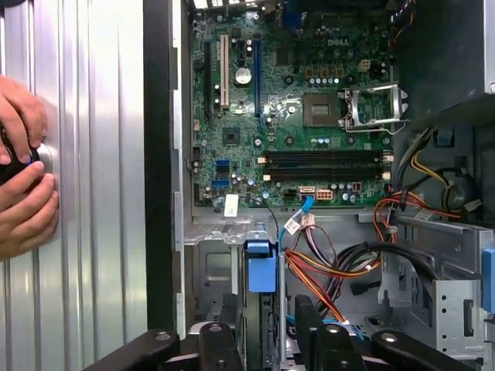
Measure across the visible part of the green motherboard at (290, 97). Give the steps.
Real span ~ 22.8 cm
Opposite edges: (290, 206), (291, 19)
Span in pixels = sqrt((291 - 290)**2 + (206 - 19)**2) = 187 px
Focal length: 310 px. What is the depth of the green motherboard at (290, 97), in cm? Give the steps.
Depth = focal length * real span / span in pixels = 310 * 22.8 / 187 = 37.8 cm
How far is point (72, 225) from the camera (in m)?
0.399
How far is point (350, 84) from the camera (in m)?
0.375
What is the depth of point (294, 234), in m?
0.386
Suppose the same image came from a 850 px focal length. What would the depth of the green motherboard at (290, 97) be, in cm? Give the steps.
Depth = focal length * real span / span in pixels = 850 * 22.8 / 187 = 103.6 cm
